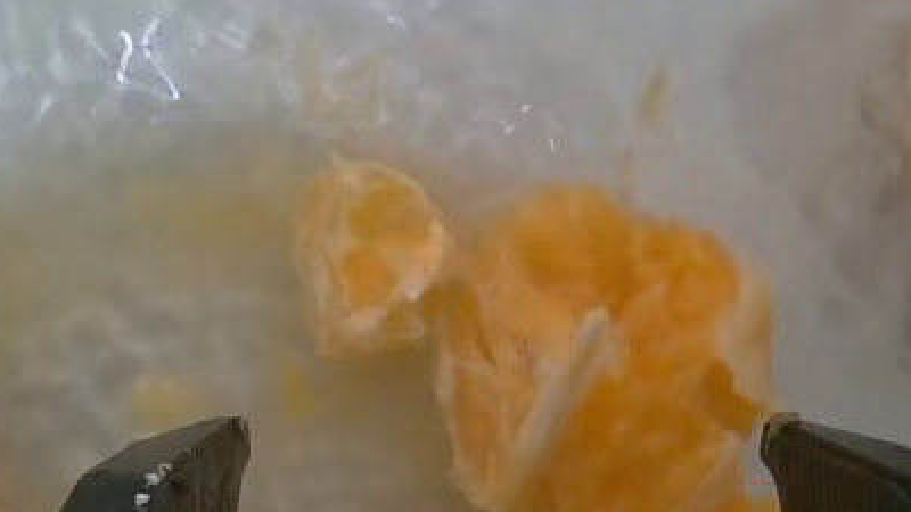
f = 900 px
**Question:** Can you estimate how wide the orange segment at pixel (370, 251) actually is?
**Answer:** About 1.9 cm.

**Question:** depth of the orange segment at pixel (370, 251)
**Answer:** About 11.3 cm.

